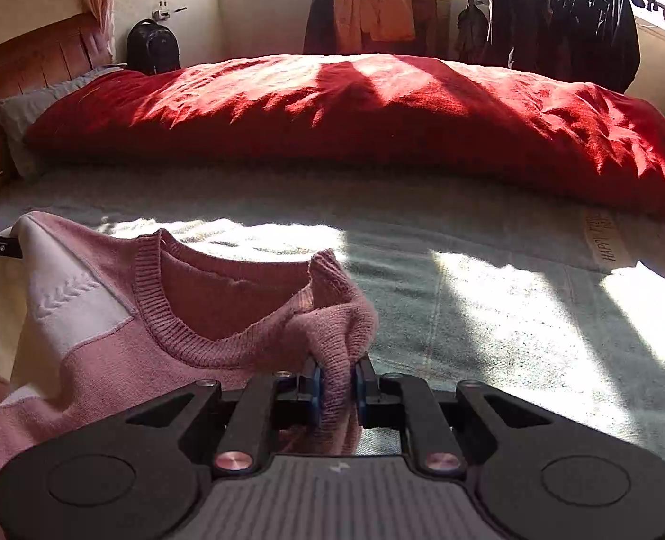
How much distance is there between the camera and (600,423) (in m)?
0.216

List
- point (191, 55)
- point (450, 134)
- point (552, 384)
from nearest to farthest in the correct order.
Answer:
point (552, 384) < point (450, 134) < point (191, 55)

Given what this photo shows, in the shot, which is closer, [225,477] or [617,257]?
[225,477]

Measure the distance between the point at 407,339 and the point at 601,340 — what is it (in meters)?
0.211

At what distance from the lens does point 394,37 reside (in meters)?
1.297

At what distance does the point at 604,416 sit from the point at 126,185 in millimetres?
833

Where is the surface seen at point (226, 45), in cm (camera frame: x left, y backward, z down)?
(77.4, -210.9, -163.3)

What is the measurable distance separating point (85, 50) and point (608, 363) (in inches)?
76.10

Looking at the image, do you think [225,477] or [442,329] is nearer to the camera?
[225,477]

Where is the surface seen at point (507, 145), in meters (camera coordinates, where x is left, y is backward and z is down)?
(-0.260, -0.457, -0.187)

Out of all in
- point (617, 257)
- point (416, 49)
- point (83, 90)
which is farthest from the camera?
point (416, 49)

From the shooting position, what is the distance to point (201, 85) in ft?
2.362

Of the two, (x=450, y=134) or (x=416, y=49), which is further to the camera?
(x=416, y=49)

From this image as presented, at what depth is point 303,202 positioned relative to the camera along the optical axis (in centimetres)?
49.4

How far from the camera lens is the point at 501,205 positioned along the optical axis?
462 mm

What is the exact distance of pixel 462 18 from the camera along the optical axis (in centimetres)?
130.6

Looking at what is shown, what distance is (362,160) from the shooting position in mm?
542

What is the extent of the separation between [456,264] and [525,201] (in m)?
0.205

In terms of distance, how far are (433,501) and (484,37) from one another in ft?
5.889

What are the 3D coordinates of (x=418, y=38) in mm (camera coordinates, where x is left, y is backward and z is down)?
(-378, -1303, -1039)

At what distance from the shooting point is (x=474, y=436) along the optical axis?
0.234 ft

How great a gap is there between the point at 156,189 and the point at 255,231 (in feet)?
0.943

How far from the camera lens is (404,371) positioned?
27.8cm
